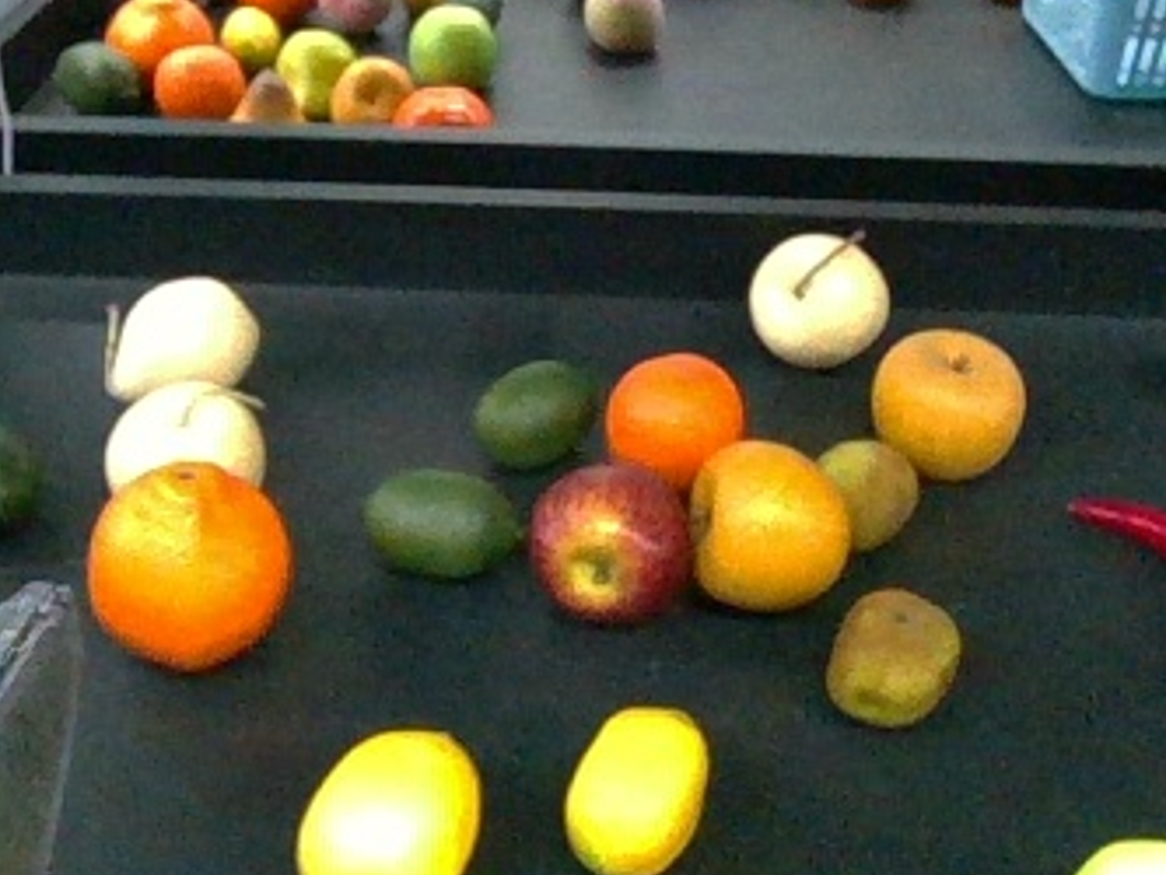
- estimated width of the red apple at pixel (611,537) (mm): 79
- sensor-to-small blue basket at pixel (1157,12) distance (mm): 1313
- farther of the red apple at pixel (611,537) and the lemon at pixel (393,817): red apple
